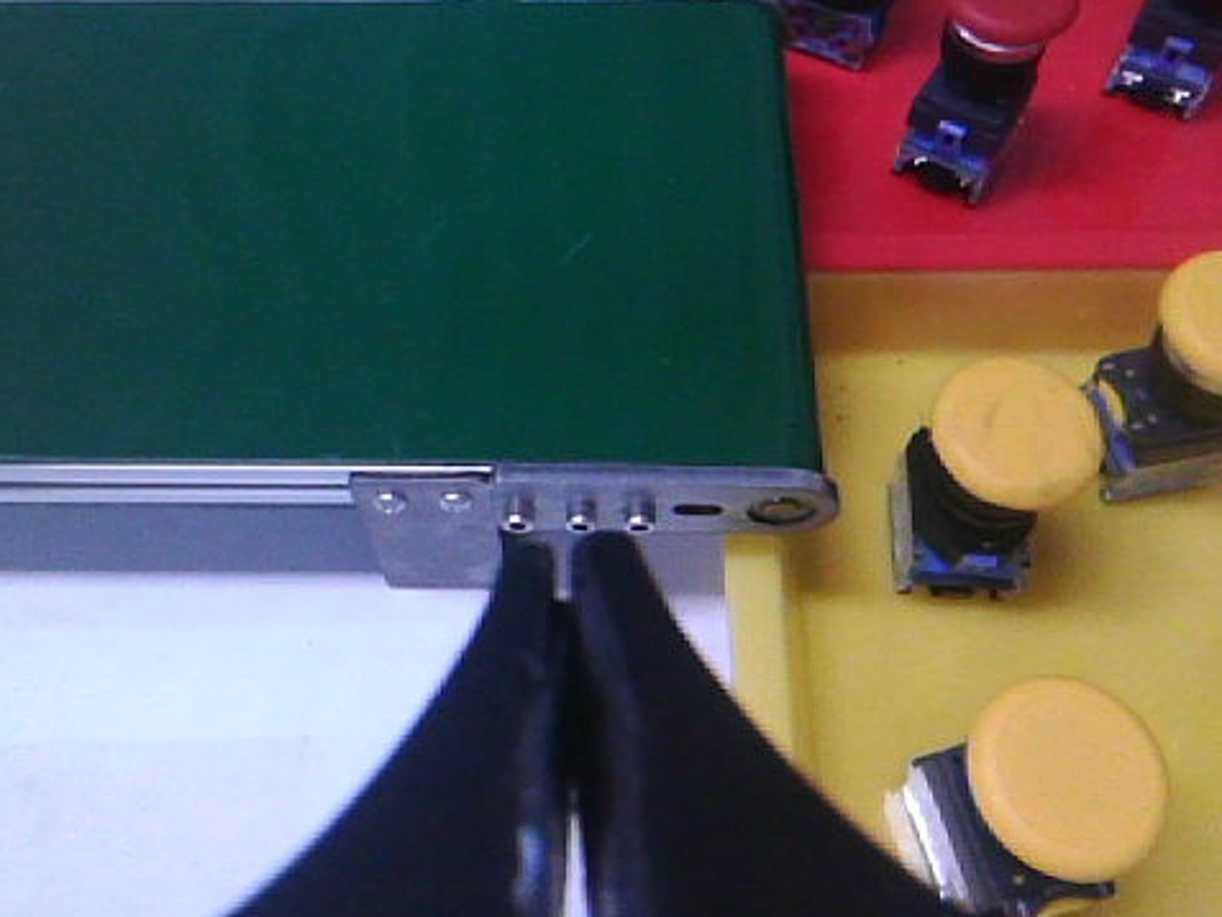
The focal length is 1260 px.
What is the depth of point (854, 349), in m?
0.38
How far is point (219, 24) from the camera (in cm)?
36.6
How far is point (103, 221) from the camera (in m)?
0.33
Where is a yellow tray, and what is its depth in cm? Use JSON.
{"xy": [864, 677], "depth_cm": 33.0}
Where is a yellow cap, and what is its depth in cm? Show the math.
Position in the image: (1069, 785)
Edges: (1025, 862), (1109, 695)
Size in the image = √((1109 - 1025)² + (862 - 695)²) = 187 px
Real size ≈ 3.7 cm
Depth = focal length · real size / size in the image = 1260 · 3.7 / 187 = 24.9 cm
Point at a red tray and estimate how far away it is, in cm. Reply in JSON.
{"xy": [1105, 183], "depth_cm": 41.2}
